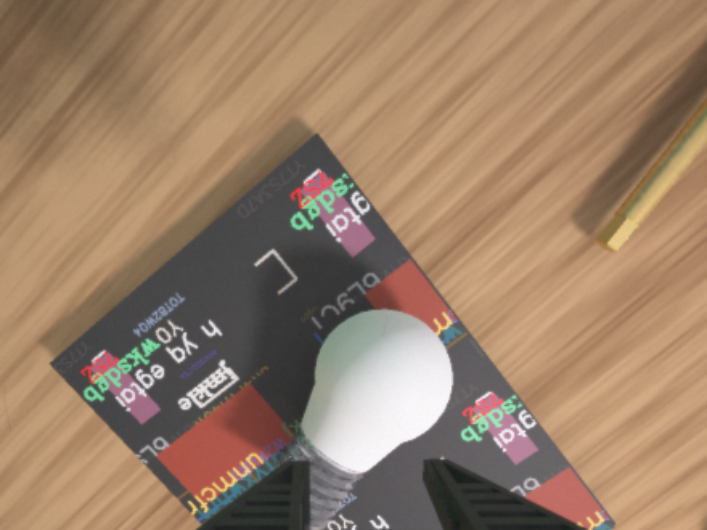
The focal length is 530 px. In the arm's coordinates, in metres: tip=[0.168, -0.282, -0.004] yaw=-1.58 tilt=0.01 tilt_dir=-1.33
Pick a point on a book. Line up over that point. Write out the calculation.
Book: pixel (248, 383)
Going straight down, the gripper lands at: (345, 381)
Gap right in the picture ≈ -0.033 m
Gap up in the picture ≈ -0.013 m
Picture right, in the arm's axes = (cos(yaw), sin(yaw)) = (cos(-1.58), sin(-1.58)) = (-0.009, -1.000)
Picture up, in the arm's axes = (-sin(yaw), cos(yaw)) = (1.000, -0.009)
Move = gap right × picture right + gap up × picture up = -0.033 × (-0.009, -1.000) + (-0.013) × (1.000, -0.009) = (-0.013, 0.033) m
New position = tip + move = (0.168, -0.282) + (-0.013, 0.033) = (0.155, -0.249) m
Distance to move = √((-0.013)² + 0.033²) = 0.035 m
Lined up before the move (within 0.02 m)? 0.035 ≥ 0.02, so no
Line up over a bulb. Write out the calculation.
Bulb: pixel (367, 402)
Going straight down, the gripper lands at: (345, 381)
Gap right in the picture ≈ 0.005 m
Gap up in the picture ≈ -0.005 m
Picture right, in the arm's axes = (cos(yaw), sin(yaw)) = (cos(-1.58), sin(-1.58)) = (-0.009, -1.000)
Picture up, in the arm's axes = (-sin(yaw), cos(yaw)) = (1.000, -0.009)
Move = gap right × picture right + gap up × picture up = 0.005 × (-0.009, -1.000) + (-0.005) × (1.000, -0.009) = (-0.005, -0.005) m
New position = tip + move = (0.168, -0.282) + (-0.005, -0.005) = (0.163, -0.287) m
Distance to move = √((-0.005)² + (-0.005)²) = 0.007 m
Lined up before the move (within 0.02 m)? 0.007 < 0.02, so yes
